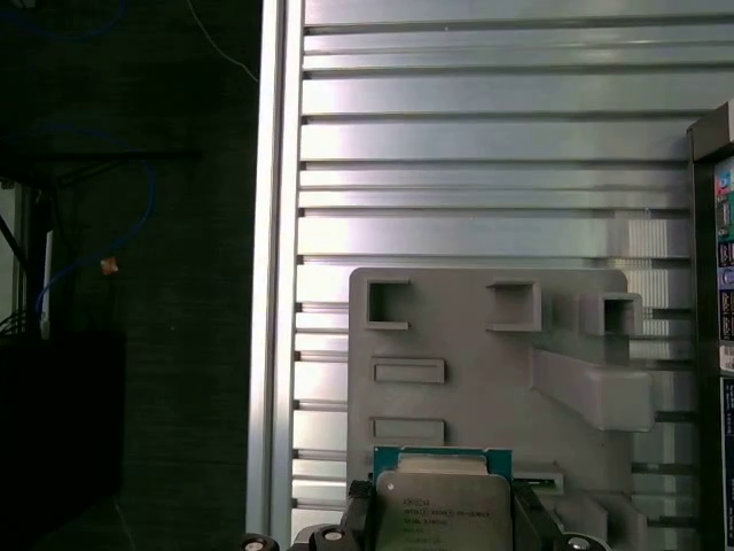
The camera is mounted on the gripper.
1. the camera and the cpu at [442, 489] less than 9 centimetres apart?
No.
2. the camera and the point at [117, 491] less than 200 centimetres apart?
Yes.
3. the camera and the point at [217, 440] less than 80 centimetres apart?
No.
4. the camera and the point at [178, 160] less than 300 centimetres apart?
Yes.
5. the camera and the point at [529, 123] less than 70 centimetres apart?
Yes.
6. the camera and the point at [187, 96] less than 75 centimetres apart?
No.
